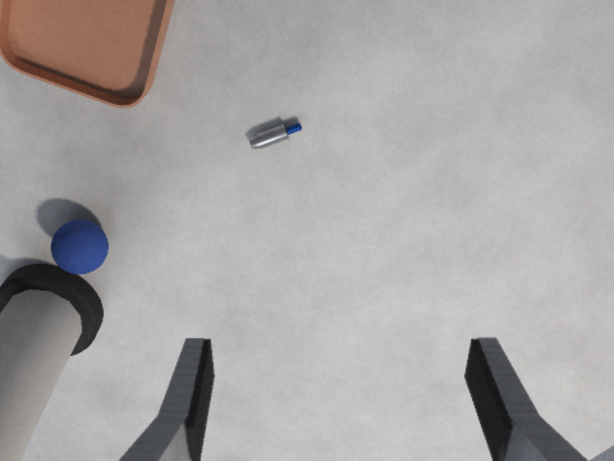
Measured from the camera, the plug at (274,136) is 41.8 centimetres away.
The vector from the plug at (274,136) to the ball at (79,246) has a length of 16.8 centimetres.
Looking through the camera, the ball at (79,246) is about 43.4 centimetres away.
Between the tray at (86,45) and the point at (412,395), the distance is 41.2 centimetres.
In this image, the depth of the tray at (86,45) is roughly 39.4 centimetres.
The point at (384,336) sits 52.5 centimetres from the camera.
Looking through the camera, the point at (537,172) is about 44.3 centimetres away.
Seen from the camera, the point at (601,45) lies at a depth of 39.6 centimetres.
